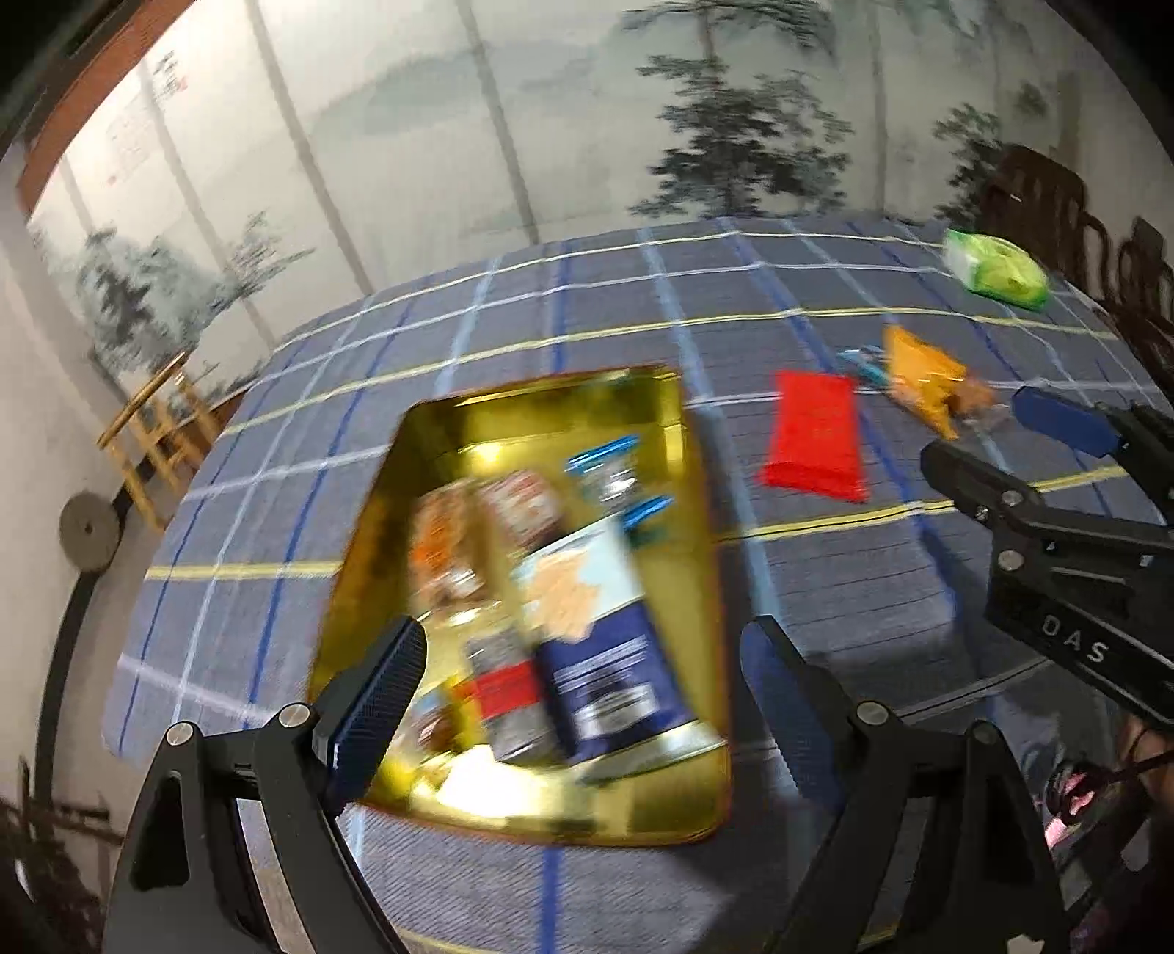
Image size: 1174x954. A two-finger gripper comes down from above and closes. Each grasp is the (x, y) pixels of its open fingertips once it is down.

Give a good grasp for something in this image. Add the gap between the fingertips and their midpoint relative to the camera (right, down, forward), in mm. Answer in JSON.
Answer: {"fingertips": [[760, 421], [869, 437]], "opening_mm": 74, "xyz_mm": [146, -45, 258]}

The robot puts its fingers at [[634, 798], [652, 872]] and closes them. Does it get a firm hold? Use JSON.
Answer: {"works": true}

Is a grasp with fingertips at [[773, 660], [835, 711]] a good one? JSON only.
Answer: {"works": false, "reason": "misses"}

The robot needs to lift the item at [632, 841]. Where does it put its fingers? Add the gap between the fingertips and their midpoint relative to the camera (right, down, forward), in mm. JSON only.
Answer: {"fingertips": [[591, 797], [645, 875]], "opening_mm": 39, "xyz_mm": [12, 126, 135]}

